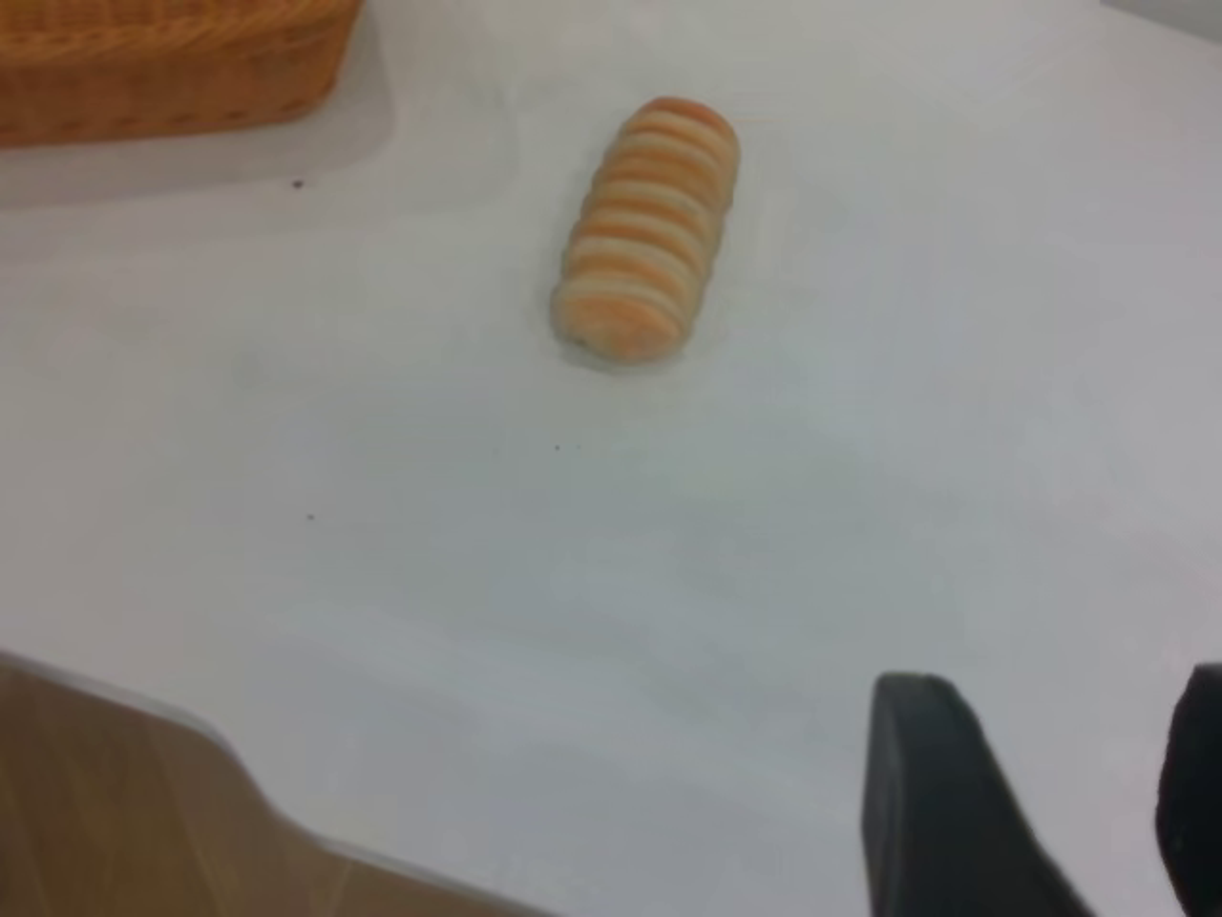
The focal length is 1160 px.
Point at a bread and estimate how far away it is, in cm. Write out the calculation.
Location: (646, 234)
Endpoints: (583, 209), (716, 251)
Apparent size = sqrt((716 - 583)^2 + (251 - 209)^2) = 139 px
True size: about 6.3 cm
Distance from the camera = focal length * true size / apparent size = 1160 * 6.3 / 139 = 52.6 cm
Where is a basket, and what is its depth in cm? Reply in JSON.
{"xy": [90, 67], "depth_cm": 46.8}
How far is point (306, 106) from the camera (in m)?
0.549
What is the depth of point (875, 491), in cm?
50.7
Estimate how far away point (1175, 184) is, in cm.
63.5
